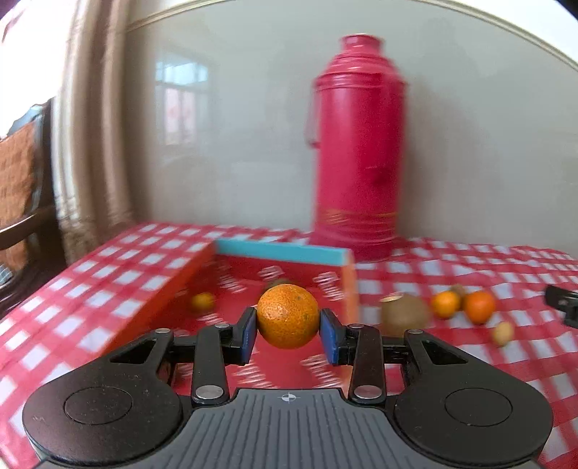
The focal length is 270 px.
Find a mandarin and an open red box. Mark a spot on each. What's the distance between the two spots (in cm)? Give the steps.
Mandarin: pixel (288, 316), depth ≈ 12.6 cm
Open red box: pixel (169, 288), depth ≈ 23.6 cm
Offset in the image plane ≈ 11.2 cm
Depth offset = 23.6 − 12.6 = 11.0 cm
Straight-line distance = √(offset in the image plane² + depth offset²) = √(11.2² + 11.0²) = 15.7 cm
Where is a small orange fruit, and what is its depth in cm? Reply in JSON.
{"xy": [202, 301], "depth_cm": 27.5}
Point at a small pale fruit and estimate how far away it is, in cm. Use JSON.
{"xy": [503, 332], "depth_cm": 20.8}
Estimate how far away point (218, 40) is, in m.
0.438
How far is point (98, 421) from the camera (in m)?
0.040
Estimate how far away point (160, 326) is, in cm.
21.6
